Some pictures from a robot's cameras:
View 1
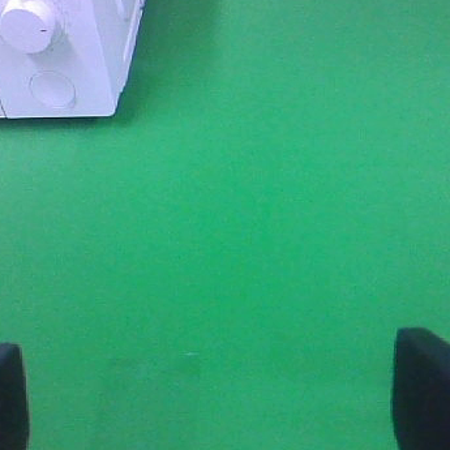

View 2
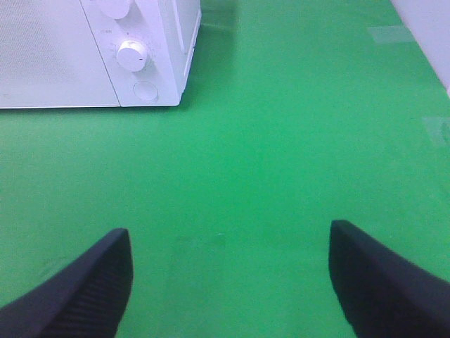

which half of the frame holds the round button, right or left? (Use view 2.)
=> left
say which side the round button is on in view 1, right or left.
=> left
